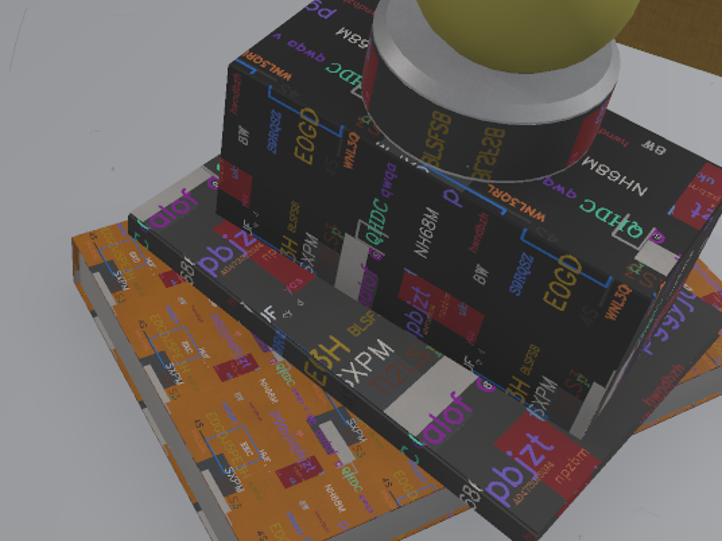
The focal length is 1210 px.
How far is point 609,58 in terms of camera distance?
0.409m

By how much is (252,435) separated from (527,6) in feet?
0.606

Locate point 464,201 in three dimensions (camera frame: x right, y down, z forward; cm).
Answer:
(3.4, -2.3, 40.7)

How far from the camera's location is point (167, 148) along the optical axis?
574mm

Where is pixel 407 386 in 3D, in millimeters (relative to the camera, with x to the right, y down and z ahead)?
(17, 43, 450)

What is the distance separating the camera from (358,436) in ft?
1.466

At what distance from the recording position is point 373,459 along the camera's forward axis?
0.441 m

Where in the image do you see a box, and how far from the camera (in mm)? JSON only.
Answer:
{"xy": [455, 245], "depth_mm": 422}

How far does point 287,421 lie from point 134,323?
0.073 meters

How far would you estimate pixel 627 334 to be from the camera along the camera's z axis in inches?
15.78

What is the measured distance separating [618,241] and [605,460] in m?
0.096

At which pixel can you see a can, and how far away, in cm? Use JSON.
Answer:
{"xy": [477, 101], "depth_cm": 38.5}

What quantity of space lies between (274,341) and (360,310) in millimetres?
36

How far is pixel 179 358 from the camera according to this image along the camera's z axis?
45.8 centimetres

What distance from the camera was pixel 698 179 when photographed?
1.405 feet

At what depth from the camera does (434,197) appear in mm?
414

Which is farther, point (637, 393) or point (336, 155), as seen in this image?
point (637, 393)
